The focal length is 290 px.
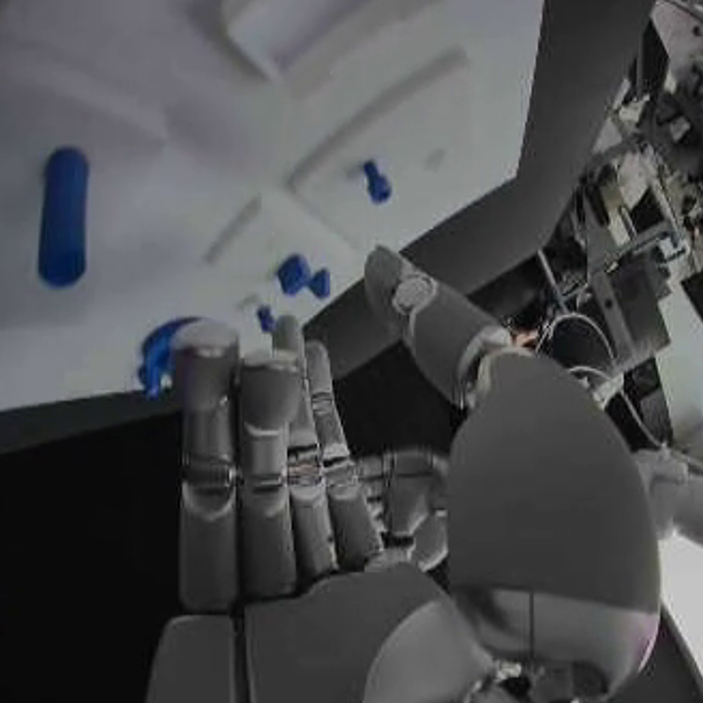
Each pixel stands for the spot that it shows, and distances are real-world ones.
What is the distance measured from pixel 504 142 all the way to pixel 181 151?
222 millimetres

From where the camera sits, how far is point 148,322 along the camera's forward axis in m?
0.185

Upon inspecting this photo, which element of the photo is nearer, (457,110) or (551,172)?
(457,110)

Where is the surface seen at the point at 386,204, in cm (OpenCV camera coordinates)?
(2.5, -9.1, 21.4)

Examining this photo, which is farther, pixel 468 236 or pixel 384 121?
pixel 468 236

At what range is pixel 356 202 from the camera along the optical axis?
19.7 cm

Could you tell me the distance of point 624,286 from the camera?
95.7 cm

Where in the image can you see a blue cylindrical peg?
(63, 213)

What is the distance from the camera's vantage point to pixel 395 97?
0.129 meters

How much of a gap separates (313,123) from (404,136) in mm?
58

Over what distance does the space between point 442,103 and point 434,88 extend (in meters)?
0.014

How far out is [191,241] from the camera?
0.152 meters

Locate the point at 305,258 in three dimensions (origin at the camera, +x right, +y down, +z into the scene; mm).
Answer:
(-37, -60, 228)

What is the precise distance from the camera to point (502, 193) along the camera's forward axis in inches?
10.84

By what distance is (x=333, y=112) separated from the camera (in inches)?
4.99

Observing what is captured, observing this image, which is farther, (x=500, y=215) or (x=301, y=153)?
(x=500, y=215)

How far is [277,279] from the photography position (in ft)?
0.774

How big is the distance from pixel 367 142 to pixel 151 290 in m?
0.149
